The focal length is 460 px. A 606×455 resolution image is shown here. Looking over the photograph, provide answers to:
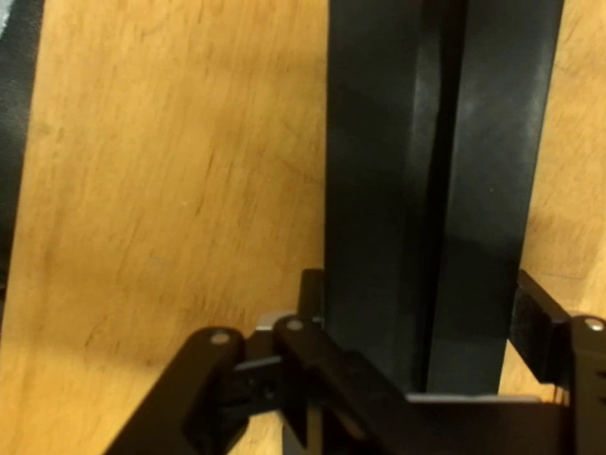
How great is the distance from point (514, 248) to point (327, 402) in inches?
3.37

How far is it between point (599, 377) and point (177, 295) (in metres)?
0.146

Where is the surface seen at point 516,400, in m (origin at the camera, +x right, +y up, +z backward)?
(0.044, -0.036, -0.094)

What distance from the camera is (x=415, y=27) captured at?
0.129 m

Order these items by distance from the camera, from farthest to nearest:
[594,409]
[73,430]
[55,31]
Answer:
[73,430] > [55,31] > [594,409]

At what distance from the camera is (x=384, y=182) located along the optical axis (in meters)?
0.142

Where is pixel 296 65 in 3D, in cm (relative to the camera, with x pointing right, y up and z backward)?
(-0.2, 5.7, -16.4)

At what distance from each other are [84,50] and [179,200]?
0.198 ft

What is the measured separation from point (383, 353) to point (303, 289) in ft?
0.133

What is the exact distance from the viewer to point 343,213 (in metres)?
0.147

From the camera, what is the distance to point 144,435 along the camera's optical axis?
0.279 ft

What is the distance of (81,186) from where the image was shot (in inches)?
7.00

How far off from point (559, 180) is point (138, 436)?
0.161 meters

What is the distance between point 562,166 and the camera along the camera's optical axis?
0.167 m

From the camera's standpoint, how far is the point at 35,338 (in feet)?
0.634

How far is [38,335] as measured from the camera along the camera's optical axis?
7.60 inches

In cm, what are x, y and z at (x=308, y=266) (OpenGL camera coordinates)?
(0.2, -1.5, -18.1)

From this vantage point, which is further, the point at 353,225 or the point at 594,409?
the point at 353,225

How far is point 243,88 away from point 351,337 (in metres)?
0.096

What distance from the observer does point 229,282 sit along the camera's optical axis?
184mm

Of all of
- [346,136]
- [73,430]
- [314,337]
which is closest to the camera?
[314,337]

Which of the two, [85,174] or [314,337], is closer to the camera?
[314,337]

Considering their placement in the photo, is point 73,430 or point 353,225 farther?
point 73,430
